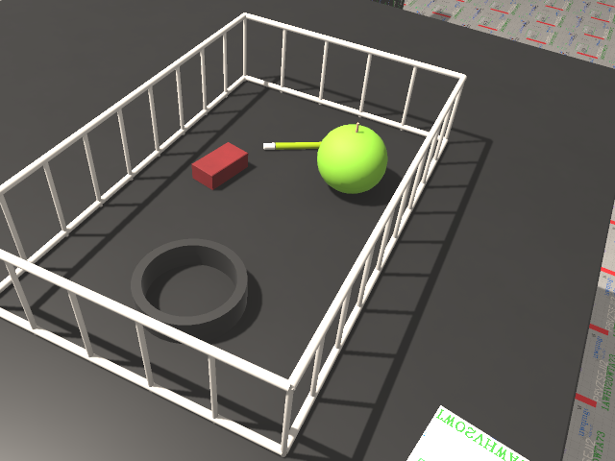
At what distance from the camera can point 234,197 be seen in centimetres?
58.2

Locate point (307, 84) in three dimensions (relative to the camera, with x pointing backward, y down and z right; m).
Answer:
(-0.751, -0.187, -0.001)

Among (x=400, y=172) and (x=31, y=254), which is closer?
(x=31, y=254)

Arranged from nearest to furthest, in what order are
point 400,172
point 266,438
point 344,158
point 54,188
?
point 266,438
point 54,188
point 344,158
point 400,172

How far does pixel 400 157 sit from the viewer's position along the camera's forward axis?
0.65 m

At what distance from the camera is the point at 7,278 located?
47.7 centimetres

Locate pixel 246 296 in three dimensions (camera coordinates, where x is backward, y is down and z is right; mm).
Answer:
(-478, 54, -50)

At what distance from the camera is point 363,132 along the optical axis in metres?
0.57

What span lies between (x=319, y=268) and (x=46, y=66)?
466 mm

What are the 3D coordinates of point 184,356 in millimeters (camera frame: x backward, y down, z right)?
(-444, 96, -94)

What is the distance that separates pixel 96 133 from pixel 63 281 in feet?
1.01

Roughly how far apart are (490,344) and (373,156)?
20.3cm

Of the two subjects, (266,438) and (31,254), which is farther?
(31,254)

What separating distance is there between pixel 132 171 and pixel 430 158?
0.984 feet

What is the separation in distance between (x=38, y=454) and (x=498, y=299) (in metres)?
0.38

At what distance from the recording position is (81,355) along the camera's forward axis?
432 millimetres

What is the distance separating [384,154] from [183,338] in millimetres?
301

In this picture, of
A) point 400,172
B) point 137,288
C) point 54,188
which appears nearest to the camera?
point 137,288

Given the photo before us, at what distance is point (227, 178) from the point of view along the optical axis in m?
0.60

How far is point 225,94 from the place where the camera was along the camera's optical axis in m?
0.71

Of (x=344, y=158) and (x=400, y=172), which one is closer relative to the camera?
(x=344, y=158)

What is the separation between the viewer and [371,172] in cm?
56.1

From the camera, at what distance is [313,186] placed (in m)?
0.60
